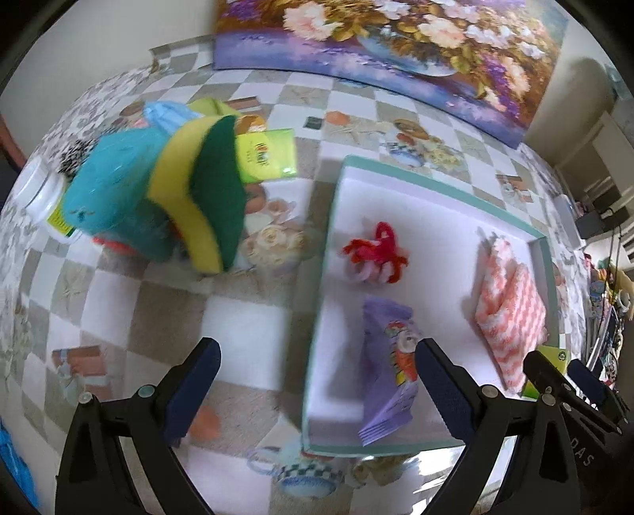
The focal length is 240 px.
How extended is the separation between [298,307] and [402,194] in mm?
150

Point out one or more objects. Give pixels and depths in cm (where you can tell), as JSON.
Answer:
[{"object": "teal plush", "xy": [115, 198], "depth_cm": 10.0}, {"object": "purple snack packet", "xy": [390, 368], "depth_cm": 13.0}, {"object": "yellow-and-green sponge", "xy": [205, 190], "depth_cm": 11.0}, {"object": "green packet", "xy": [556, 357]}, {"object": "white tub", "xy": [36, 194]}, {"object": "folded pink-and-white zigzag cloth", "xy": [511, 313], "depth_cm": 16.4}]

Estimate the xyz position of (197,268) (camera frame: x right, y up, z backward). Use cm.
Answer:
(-8.7, 0.2, -16.3)

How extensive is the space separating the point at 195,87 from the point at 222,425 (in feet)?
1.419

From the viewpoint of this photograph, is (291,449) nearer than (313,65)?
Yes

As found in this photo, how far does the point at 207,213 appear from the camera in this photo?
0.120 meters

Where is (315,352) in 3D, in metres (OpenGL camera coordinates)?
(0.000, -0.053, -0.155)

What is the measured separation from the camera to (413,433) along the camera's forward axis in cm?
15.4

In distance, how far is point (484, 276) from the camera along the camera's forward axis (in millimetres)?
207

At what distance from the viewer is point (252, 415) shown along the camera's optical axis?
0.149 meters

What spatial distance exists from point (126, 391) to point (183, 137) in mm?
194

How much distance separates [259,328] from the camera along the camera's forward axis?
171 millimetres

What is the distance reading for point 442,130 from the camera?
0.282 m

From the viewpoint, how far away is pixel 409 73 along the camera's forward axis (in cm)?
26.7

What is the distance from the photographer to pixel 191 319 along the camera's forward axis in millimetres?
166

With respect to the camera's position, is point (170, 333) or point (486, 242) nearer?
point (170, 333)

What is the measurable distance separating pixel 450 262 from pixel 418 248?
0.125 feet

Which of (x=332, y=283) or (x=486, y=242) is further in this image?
(x=486, y=242)
